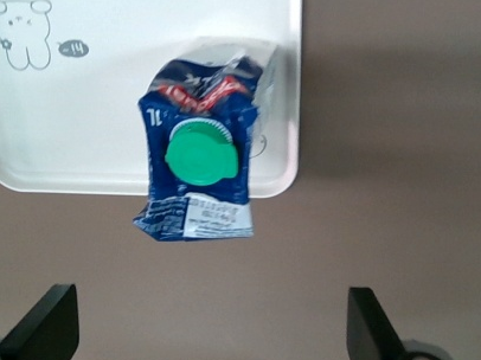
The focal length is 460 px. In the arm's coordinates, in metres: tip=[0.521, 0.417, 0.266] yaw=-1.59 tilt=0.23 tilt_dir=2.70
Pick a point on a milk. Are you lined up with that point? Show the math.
Milk: at (204, 155)
Where the gripper would land: (245, 174)
Offset right in the image ~ -0.022 m
Offset up in the image ~ 0.015 m
Image right, in the arm's axes = (cos(yaw), sin(yaw)) = (cos(-1.59), sin(-1.59)) = (-0.019, -1.000)
Image up, in the arm's axes = (-sin(yaw), cos(yaw)) = (1.000, -0.019)
Move = offset right * image right + offset up * image up = -0.022 * (-0.019, -1.000) + 0.015 * (1.000, -0.019) = (0.015, 0.022) m
Target = tip + move = (0.521, 0.417) + (0.015, 0.022) = (0.536, 0.439) m
Distance to move = sqrt(0.015**2 + 0.022**2) = 0.027 m
Lined up (within 0.02 m)? 0.027 >= 0.02, so no
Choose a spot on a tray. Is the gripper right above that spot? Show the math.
Tray: at (103, 107)
Where the gripper would land: (245, 174)
Offset right in the image ~ -0.150 m
Offset up in the image ~ -0.007 m (measured in the arm's xy plane; from this camera angle, the point appears above the landing spot)
Image right, in the arm's axes = (cos(yaw), sin(yaw)) = (cos(-1.59), sin(-1.59)) = (-0.019, -1.000)
Image up, in the arm's axes = (-sin(yaw), cos(yaw)) = (1.000, -0.019)
Move = offset right * image right + offset up * image up = -0.150 * (-0.019, -1.000) + (-0.007) * (1.000, -0.019) = (-0.004, 0.150) m
Target = tip + move = (0.521, 0.417) + (-0.004, 0.150) = (0.517, 0.567) m
Distance to move = sqrt((-0.004)**2 + 0.150**2) = 0.150 m
Lined up (within 0.02 m)? 0.150 >= 0.02, so no
